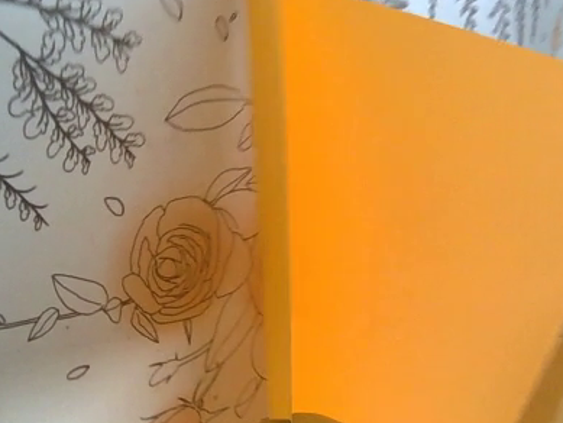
**Question:** I'd like the distance from the camera to pixel (469,312).
**Answer:** 11.9 centimetres

**Question:** Can you tell how far pixel (528,148) is from the camera?
**Answer:** 11.4 centimetres

**Question:** quick q: pixel (87,168) under 5 centimetres from the cam? Reply YES or NO.
**Answer:** NO

**Question:** Give the depth of pixel (123,90) relative to the camera.
**Answer:** 9.7 centimetres

**Question:** How far from the camera would you say pixel (533,180) is?
**Answer:** 11.5 centimetres

**Question:** Tell me the distance from the viewpoint to pixel (185,154).
**Answer:** 11.0 centimetres

